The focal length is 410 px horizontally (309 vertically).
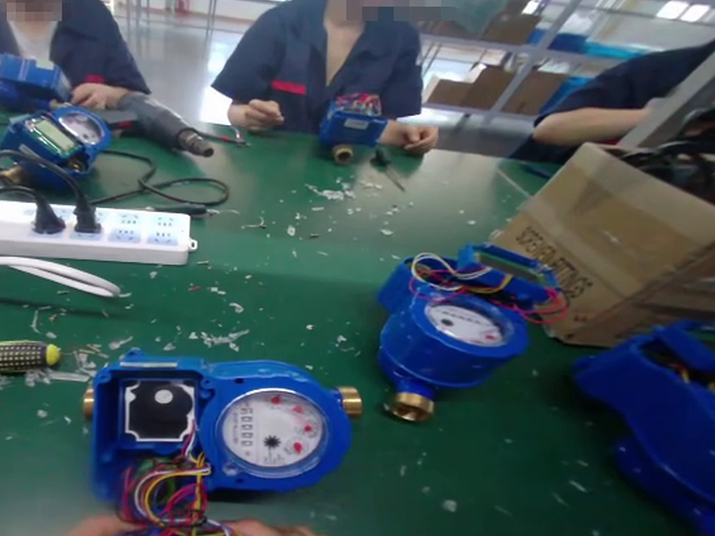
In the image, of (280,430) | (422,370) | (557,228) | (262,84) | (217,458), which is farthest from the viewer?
(262,84)

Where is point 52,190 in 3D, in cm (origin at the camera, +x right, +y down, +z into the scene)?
(-41.0, -15.1, 47.9)

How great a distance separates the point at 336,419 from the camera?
0.740 feet

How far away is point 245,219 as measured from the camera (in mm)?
569

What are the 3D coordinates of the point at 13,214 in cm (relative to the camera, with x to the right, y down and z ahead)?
(-37.1, -8.7, 36.7)

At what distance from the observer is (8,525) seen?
16.9 centimetres

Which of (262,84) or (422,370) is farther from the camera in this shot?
(262,84)

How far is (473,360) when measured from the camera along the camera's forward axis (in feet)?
1.079

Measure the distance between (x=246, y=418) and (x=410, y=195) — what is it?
2.201 ft

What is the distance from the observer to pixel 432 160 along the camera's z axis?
106.2 centimetres

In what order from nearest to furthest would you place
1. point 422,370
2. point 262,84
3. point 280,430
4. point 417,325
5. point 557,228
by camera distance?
point 280,430
point 417,325
point 422,370
point 557,228
point 262,84

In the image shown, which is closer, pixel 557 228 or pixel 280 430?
pixel 280 430

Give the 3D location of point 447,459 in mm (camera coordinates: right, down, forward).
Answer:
(67, 198, 340)

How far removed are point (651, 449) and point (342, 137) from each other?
2.334 ft

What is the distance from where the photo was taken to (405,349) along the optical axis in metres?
0.360

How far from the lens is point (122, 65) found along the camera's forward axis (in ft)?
3.151

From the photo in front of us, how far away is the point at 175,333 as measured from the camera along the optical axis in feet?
1.132

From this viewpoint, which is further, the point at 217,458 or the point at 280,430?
the point at 280,430

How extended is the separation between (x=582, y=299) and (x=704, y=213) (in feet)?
0.438

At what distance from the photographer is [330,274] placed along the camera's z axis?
514 millimetres

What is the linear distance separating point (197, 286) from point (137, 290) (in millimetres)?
65

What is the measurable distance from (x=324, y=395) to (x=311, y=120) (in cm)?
105.5

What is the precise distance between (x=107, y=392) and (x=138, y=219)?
330 millimetres
